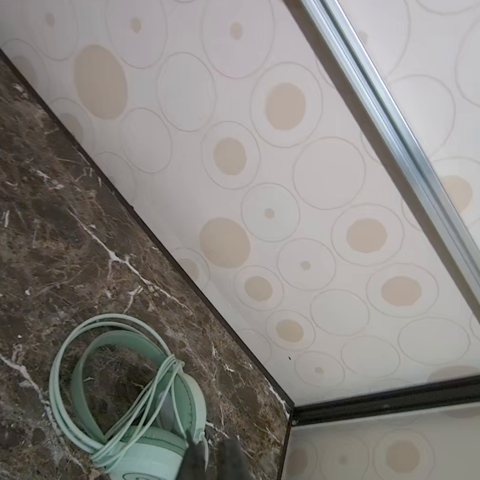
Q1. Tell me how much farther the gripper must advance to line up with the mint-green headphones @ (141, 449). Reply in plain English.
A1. Along where the gripper points, the separation between its tips and the mint-green headphones @ (141, 449) is 184 mm.

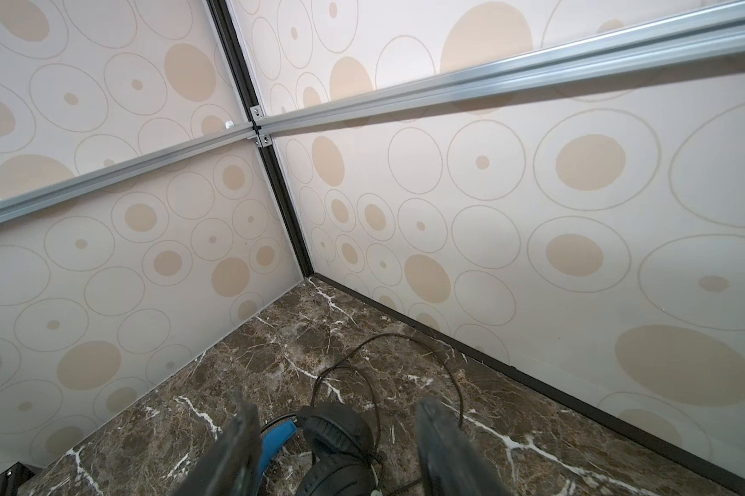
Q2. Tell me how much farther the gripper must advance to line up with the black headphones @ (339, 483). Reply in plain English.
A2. Along where the gripper points, the separation between its tips and the black headphones @ (339, 483) is 112 mm.

